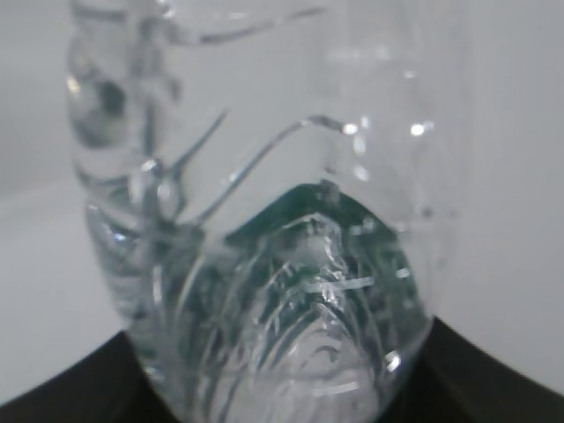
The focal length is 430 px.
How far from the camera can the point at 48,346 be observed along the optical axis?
303 millimetres

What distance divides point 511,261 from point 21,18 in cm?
32.5

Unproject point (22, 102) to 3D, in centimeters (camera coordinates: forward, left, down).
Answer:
(25.6, 15.4, -5.5)

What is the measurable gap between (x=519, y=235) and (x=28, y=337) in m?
0.330

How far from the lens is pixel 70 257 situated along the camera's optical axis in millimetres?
308

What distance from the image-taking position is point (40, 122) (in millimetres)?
270

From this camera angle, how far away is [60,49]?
270mm

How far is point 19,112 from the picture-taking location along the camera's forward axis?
0.257 m

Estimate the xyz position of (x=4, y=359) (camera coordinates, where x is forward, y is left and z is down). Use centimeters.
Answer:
(28.3, 18.2, 10.7)

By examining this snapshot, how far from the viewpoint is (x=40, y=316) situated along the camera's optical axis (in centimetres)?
29.7

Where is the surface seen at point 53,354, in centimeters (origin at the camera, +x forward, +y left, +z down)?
(30.6, 16.2, 11.2)

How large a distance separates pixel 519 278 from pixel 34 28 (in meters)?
0.328

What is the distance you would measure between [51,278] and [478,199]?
295 millimetres

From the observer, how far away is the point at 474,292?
27.4cm

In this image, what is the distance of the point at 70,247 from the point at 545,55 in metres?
0.367

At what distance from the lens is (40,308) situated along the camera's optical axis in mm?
297

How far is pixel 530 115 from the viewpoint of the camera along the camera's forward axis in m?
0.305

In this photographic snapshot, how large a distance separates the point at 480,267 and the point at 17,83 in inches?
11.89
